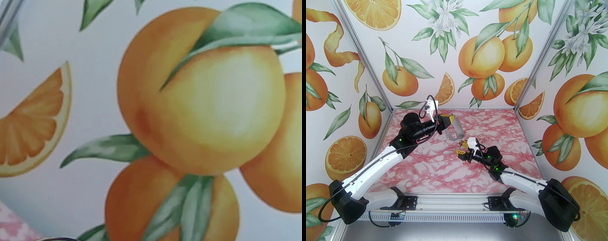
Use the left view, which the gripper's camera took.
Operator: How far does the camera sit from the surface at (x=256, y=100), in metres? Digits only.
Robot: 0.663
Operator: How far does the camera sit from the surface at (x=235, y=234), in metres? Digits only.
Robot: 0.696
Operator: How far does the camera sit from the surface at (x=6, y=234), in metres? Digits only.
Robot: 0.685
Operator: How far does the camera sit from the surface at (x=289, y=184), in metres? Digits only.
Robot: 0.663
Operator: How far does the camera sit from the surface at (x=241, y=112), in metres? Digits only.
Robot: 0.672
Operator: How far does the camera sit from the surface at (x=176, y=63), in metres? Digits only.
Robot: 0.690
